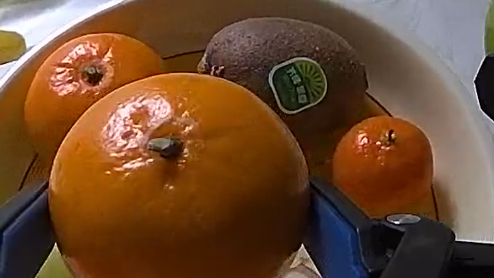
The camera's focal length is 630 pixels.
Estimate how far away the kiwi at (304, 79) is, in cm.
23.0
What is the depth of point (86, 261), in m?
0.122
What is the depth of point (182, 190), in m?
0.118
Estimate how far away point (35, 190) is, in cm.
13.1
